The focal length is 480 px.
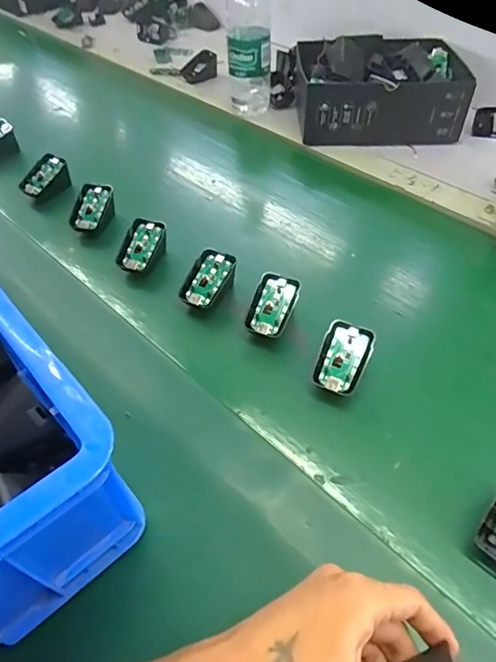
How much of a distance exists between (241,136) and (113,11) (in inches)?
26.45

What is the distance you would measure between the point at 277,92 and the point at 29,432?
749 millimetres

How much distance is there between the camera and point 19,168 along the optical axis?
761 millimetres

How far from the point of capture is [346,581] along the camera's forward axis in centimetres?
25.9

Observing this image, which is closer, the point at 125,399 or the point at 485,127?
the point at 125,399

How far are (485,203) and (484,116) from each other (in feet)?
0.714

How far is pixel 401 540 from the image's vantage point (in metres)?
0.373

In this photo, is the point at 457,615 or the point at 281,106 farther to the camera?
the point at 281,106

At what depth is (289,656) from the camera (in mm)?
232

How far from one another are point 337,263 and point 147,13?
97.3 centimetres

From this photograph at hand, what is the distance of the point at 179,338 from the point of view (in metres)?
0.514

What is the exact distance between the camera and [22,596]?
1.047ft

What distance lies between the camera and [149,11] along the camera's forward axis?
117.5 cm

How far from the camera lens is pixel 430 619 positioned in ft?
0.878

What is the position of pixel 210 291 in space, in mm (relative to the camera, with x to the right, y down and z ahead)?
(-41, -43, 521)

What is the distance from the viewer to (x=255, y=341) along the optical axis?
0.515 metres

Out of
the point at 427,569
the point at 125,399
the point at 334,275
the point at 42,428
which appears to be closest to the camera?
the point at 42,428

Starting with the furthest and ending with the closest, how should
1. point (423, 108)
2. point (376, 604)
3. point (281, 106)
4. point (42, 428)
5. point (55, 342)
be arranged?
1. point (281, 106)
2. point (423, 108)
3. point (55, 342)
4. point (42, 428)
5. point (376, 604)

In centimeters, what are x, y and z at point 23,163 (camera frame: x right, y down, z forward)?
(-36.1, -26.9, 77.1)

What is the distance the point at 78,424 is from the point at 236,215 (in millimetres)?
436

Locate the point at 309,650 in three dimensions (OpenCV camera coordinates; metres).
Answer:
(0.030, 0.155, 0.234)

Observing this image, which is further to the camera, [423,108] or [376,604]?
[423,108]

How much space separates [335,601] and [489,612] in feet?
0.547
